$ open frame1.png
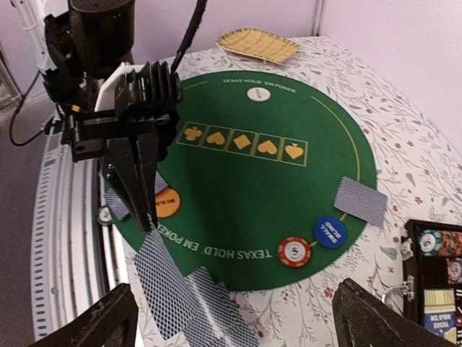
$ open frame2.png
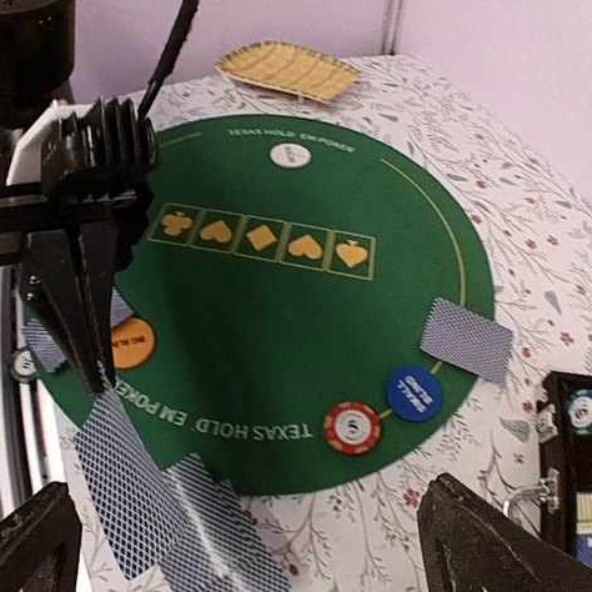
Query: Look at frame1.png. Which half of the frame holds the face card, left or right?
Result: right
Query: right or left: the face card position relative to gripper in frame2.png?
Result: right
